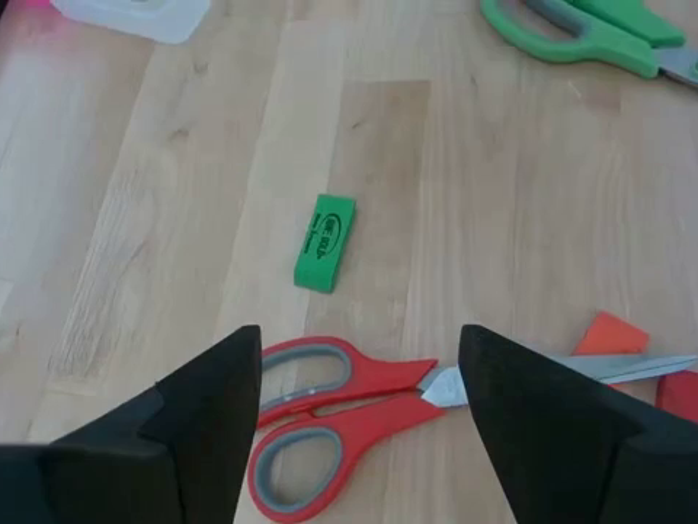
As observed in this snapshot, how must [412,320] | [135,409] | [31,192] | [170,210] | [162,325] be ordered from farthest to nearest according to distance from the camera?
1. [31,192]
2. [170,210]
3. [162,325]
4. [412,320]
5. [135,409]

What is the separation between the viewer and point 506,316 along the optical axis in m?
0.211

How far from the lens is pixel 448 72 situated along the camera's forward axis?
0.853 ft

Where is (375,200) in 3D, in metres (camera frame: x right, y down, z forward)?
(0.013, -0.032, 0.242)

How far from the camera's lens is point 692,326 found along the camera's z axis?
0.196 metres

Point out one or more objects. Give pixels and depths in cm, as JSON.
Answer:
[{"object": "red scissors", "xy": [339, 417], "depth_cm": 20.0}, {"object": "green eraser", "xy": [325, 242], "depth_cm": 23.2}]

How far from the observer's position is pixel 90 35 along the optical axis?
33.1cm

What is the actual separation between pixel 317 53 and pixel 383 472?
0.233 metres

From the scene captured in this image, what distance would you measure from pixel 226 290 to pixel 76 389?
0.096 meters

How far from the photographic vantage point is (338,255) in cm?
22.9

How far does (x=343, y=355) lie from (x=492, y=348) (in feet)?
0.411

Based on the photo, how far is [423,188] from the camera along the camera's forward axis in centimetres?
23.9

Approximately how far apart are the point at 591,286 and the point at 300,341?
0.428 ft

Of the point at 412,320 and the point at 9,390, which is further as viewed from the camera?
the point at 9,390

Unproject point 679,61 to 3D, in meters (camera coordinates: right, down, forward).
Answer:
(0.155, -0.094, 0.229)

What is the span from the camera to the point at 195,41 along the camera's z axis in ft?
1.009

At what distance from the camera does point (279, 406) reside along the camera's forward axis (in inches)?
8.18
